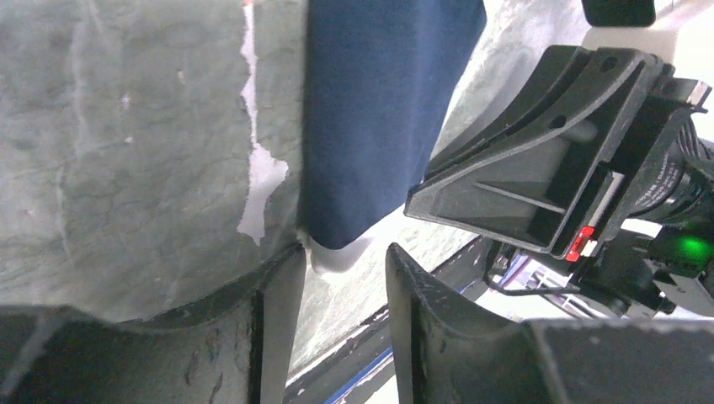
Report the depth value at the point at (199, 150). Measure in centimetres. Roughly is fine. Number only.
10
How far does the point at (569, 242) lie from the point of view of this shot? Measure in centimetres. Roughly is fine. Number only.
18
What depth would a depth sensor at the camera report for the point at (135, 241)? Measure in centimetres. Roughly is fine. Number only.
10
